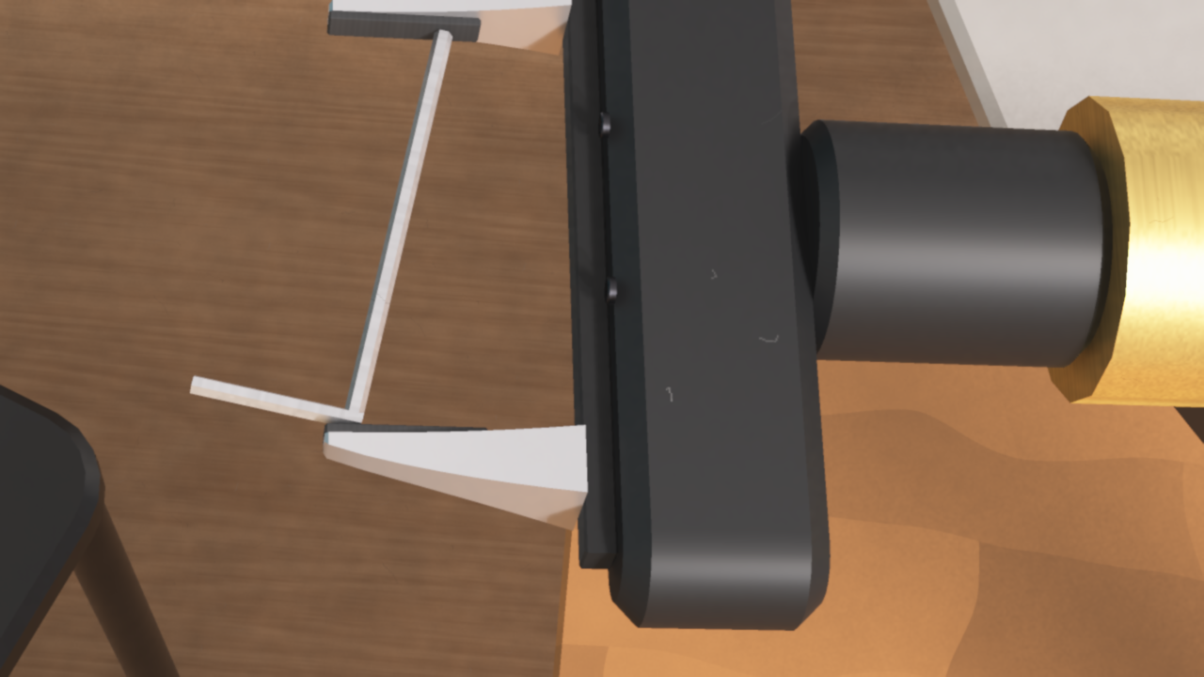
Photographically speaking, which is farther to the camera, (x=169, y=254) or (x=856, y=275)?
(x=169, y=254)

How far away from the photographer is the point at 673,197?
0.511 m

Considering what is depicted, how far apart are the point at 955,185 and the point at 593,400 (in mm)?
77

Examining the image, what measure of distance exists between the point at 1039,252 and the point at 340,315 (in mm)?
1370

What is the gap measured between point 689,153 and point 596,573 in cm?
36.3

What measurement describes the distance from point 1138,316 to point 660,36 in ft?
0.336

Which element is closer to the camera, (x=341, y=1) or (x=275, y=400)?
(x=275, y=400)

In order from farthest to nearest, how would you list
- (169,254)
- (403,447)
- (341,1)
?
(169,254) > (341,1) > (403,447)

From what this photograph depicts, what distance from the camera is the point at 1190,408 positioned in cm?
54.7

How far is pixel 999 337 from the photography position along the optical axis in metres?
0.517

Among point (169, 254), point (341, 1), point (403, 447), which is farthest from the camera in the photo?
point (169, 254)

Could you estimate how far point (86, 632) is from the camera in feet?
5.813

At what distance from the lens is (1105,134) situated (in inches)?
20.51

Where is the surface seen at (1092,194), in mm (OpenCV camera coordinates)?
(90, -26, 513)

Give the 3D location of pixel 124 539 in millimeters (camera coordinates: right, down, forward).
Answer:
(-305, 128, 1795)

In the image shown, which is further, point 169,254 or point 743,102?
point 169,254

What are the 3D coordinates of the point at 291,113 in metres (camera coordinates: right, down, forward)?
(-0.211, -0.153, 1.911)

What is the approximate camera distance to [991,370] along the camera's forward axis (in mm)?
891

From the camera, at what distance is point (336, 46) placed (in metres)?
1.930

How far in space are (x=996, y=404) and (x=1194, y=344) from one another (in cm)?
37.4

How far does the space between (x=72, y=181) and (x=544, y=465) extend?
1.444m

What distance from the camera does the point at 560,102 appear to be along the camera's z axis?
191.9cm

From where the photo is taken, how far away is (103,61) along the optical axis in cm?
192.1
